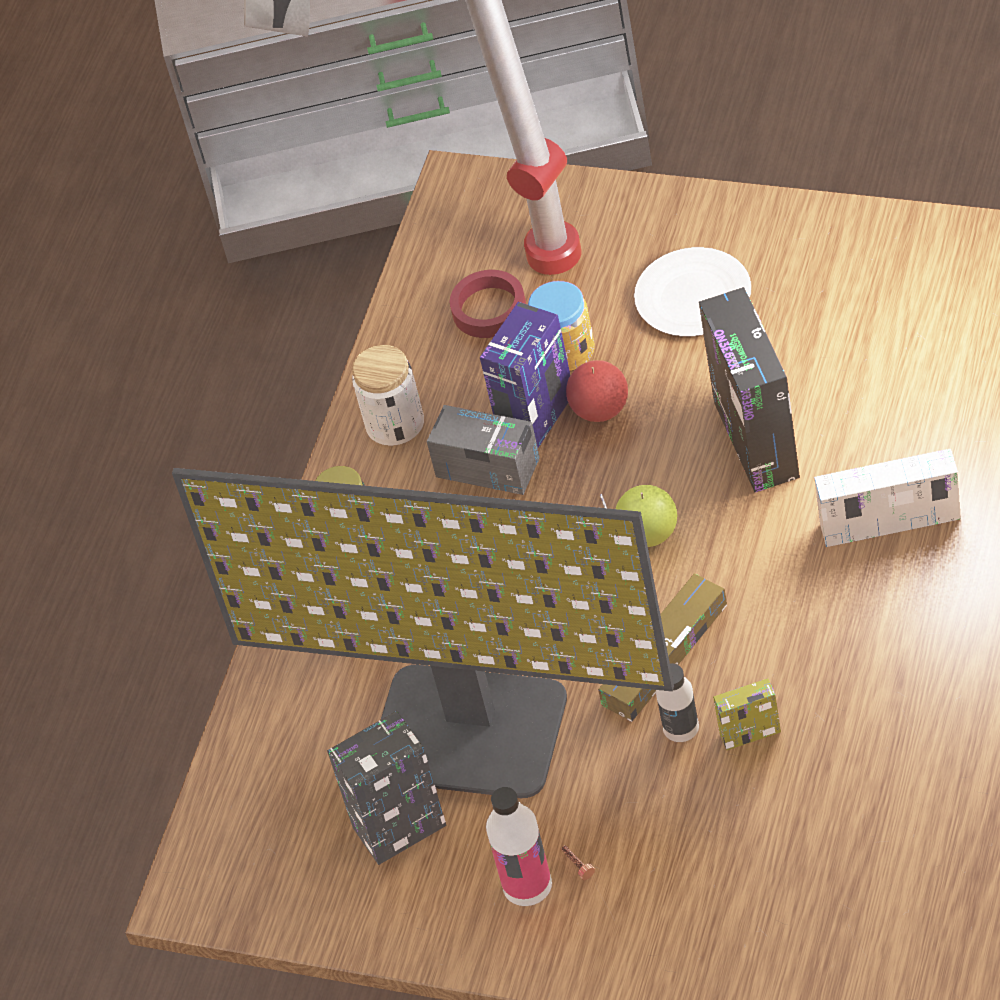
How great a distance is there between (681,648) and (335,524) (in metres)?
0.526

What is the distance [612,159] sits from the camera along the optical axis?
544.6 centimetres

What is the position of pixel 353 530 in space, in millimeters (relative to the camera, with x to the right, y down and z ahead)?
(-165, 34, 3925)

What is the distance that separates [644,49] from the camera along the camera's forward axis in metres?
5.762

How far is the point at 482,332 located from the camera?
15.086ft

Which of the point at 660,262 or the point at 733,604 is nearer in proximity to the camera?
the point at 733,604

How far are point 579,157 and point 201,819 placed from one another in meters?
1.609

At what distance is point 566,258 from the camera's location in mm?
4636

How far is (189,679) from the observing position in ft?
16.740

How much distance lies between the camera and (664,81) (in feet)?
18.734

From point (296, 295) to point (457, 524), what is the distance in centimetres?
172.9

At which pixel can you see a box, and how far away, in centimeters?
(888, 497), 425.4 centimeters

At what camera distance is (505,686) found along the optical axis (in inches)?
167.04

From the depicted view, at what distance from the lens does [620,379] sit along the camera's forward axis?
445.1 cm

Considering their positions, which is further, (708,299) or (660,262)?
(660,262)

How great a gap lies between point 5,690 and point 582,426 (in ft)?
3.684

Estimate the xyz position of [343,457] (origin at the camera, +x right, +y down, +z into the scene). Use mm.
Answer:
(-203, -55, 4517)

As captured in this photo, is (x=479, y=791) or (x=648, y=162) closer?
(x=479, y=791)
